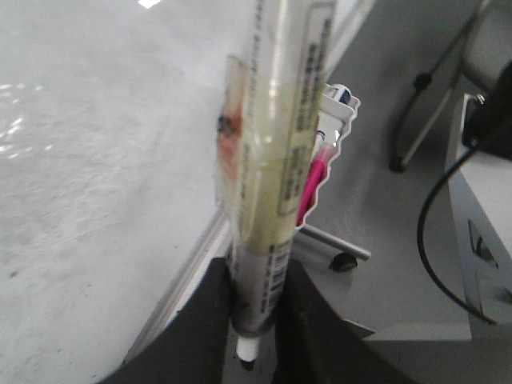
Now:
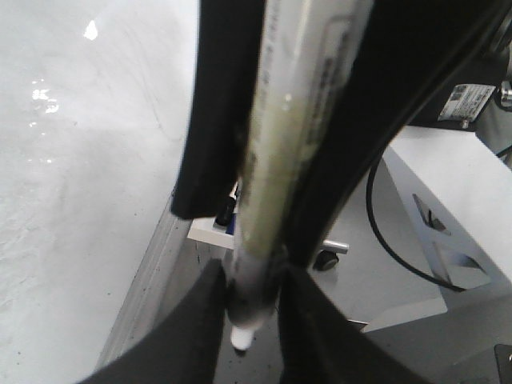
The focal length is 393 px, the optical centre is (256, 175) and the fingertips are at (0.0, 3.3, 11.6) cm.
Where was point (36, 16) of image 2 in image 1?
out of view
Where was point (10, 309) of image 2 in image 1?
[89, 240]
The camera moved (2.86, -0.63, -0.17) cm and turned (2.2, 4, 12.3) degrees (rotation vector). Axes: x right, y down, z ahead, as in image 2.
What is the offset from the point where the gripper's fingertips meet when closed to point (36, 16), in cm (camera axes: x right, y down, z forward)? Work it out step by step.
Match in image 1: out of view, so can't triangulate
Depth by eye ≈ 21.1 cm
Right of the camera = (x - centre x) · depth / focal length = (36 - 256) · 21.1 / 393 = -11.8 cm
Down from the camera = (y - centre y) · depth / focal length = (16 - 175) · 21.1 / 393 = -8.5 cm
From the fingertips = (right, down, depth) - fingertips = (-11.8, -8.5, 21.1) - (0.0, 3.3, 11.6) = (-11.8, -11.8, 9.5) cm
Between the fingers? no
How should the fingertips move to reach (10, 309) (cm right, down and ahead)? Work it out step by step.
Match in image 1: (89, 240)
Lens distortion: small
Without the rotation = (89, 240) rotated by (-2.2, -4, -12.3) degrees = (74, 296)
Disparity in x = 74 - 10 = 64 px
Pixels from centre = 74 - 256 = -182 px
Depth = (focal length · move right - pixels from centre · move ahead) / disparity = (393 · 2.86 - (-182) · (-0.17)) / 64 = (1123.98 - 30.94) / 64 = 1093.04 / 64 = 17.1 cm
Right of the camera ≈ -10.6 cm
Down from the camera ≈ 5.7 cm
From the fingertips = (right, down, depth) - fingertips = (-10.6, 5.7, 17.1) - (0.0, 3.3, 11.6) = (-10.6, 2.4, 5.5) cm
Between the fingers? no
